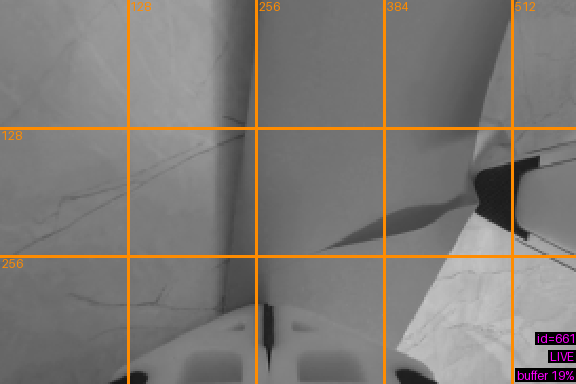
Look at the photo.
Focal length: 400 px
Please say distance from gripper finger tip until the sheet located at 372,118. Roughly 5.7 centimetres.
